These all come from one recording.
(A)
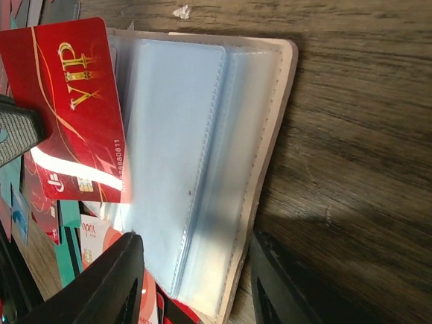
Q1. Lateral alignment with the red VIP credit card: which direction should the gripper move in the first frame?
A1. left

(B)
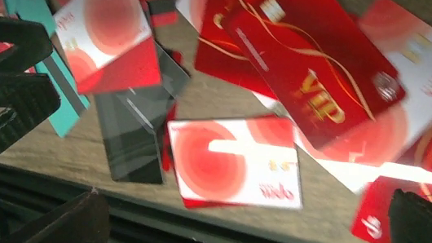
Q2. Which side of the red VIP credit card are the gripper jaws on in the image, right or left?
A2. left

